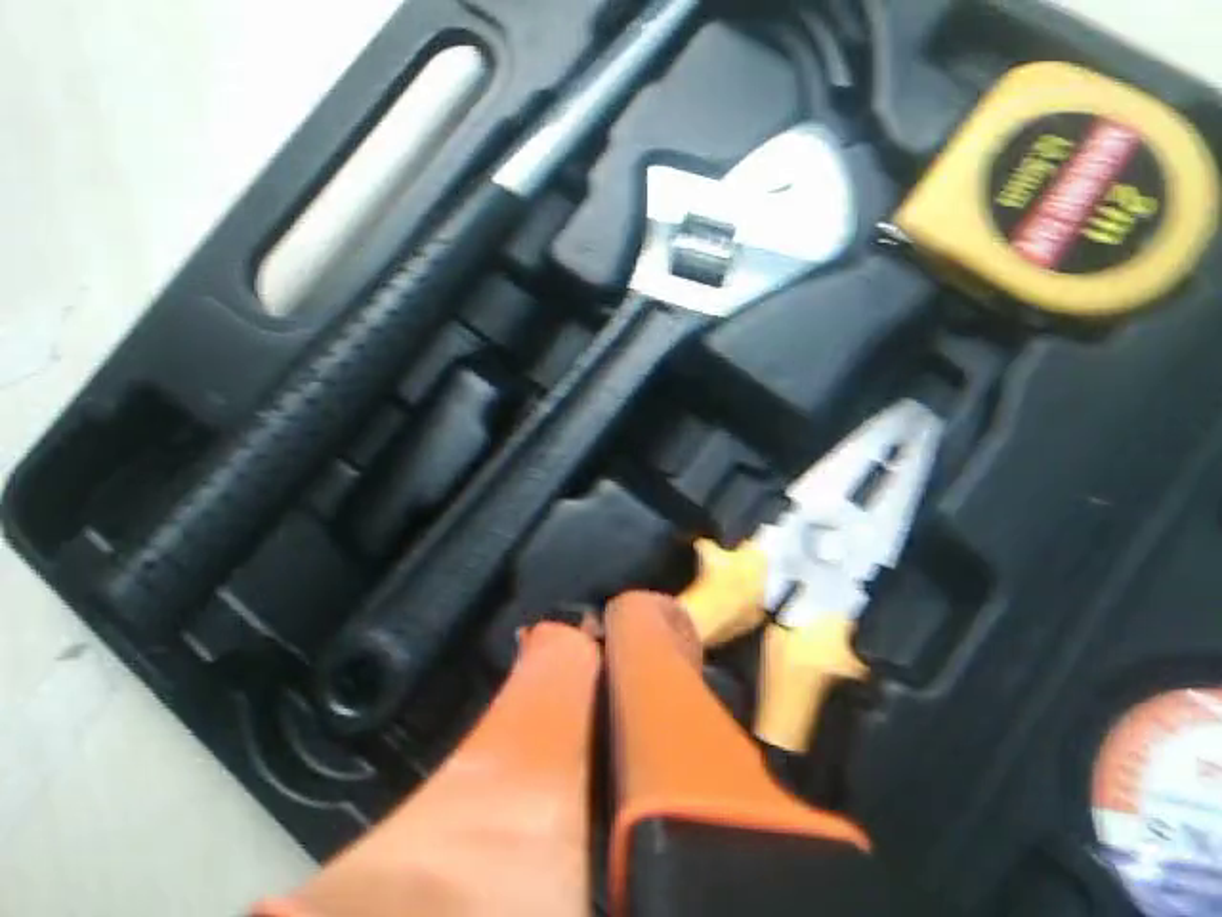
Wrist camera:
* **the tape measure at pixel (1062, 180) grasp width:** 6cm
* **the adjustable wrench at pixel (573, 432) depth (from camera):** 23cm
* **the orange-handled pliers at pixel (821, 553) distance to camera:** 22cm
* **camera-to-tape measure at pixel (1062, 180) distance:** 22cm
